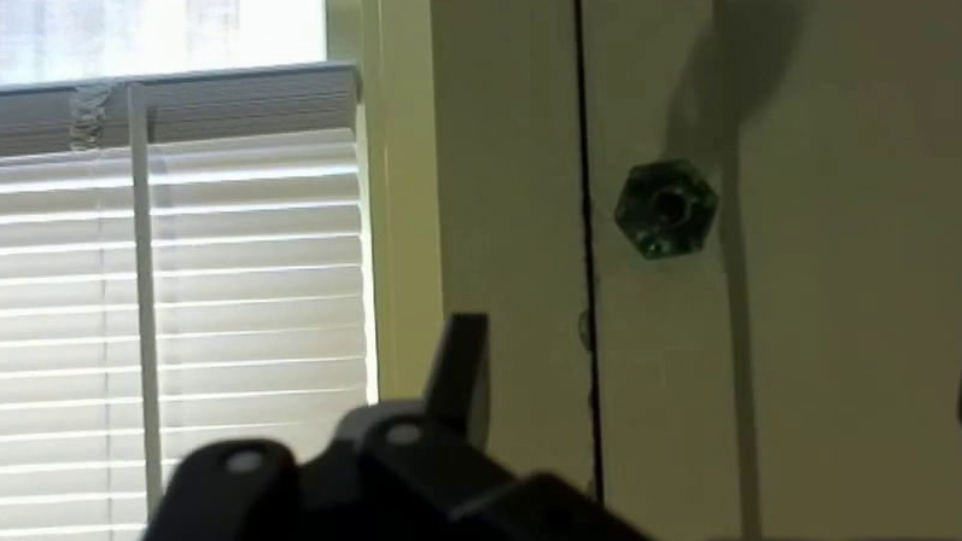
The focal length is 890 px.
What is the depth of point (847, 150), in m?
0.293
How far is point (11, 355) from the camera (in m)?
0.603
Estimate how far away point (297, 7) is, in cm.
65.9
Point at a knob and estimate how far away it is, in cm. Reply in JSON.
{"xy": [666, 210], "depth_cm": 25.5}
